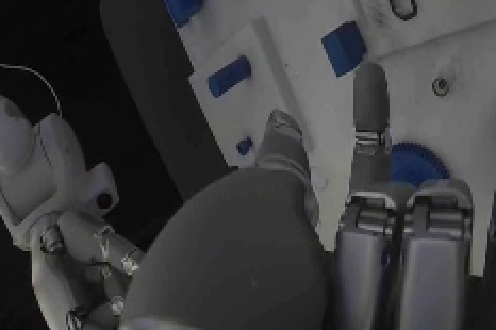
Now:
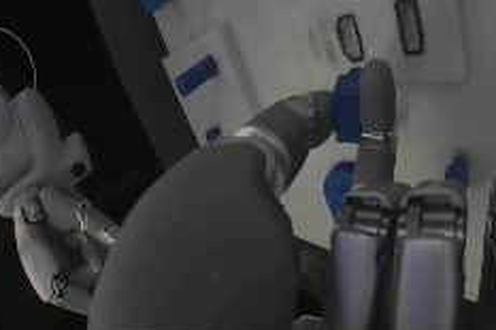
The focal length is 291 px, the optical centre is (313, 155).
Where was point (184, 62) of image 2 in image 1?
[214, 66]
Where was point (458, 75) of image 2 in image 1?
out of view
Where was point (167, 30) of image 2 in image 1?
[192, 46]
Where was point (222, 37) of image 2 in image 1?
[256, 32]
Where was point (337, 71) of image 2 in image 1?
[387, 36]
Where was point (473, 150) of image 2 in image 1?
out of view
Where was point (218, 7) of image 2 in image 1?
[250, 4]
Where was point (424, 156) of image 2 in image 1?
[485, 115]
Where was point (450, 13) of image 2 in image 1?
out of view
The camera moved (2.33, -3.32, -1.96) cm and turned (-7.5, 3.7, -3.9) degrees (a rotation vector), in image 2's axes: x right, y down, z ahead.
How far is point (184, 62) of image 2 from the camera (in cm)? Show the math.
In image 1: (214, 66)
Lens distortion: too large to triangulate
Depth ≈ 28.9 cm
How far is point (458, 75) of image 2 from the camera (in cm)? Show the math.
In image 1: out of view, so can't triangulate
Depth ≈ 12.8 cm
